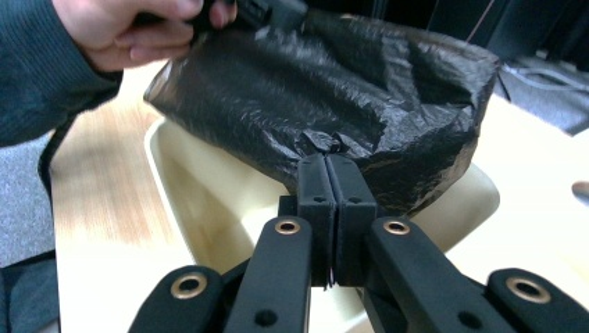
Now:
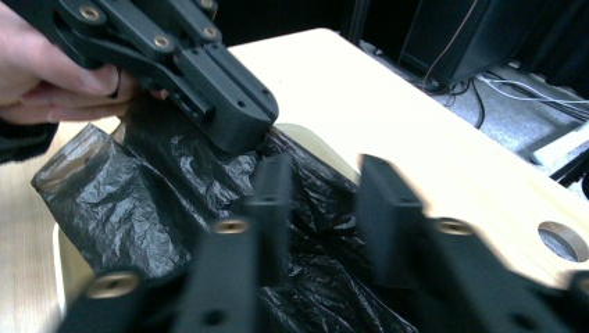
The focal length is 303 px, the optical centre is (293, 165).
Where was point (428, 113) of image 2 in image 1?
hidden
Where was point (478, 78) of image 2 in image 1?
[503, 68]
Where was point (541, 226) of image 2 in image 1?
[576, 186]
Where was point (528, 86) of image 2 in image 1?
[558, 74]
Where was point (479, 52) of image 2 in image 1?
[506, 38]
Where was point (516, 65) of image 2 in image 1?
[543, 54]
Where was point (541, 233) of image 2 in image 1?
[576, 192]
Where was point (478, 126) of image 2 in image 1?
hidden
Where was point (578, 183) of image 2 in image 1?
out of view
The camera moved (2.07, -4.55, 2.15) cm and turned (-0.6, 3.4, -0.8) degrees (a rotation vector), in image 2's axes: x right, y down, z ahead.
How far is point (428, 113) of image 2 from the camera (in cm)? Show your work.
In image 1: hidden, so can't triangulate
Depth by eye ≈ 47.4 cm
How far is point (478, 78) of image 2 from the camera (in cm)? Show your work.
In image 1: (503, 68)
Lens distortion: small
Corrected for the turn = (503, 68) rotated by (0.6, -3.4, 0.8) degrees = (479, 71)
Parallax in y = 71 - 78 = -7 px, too small to triangulate
Depth by eye ≈ 175.7 cm
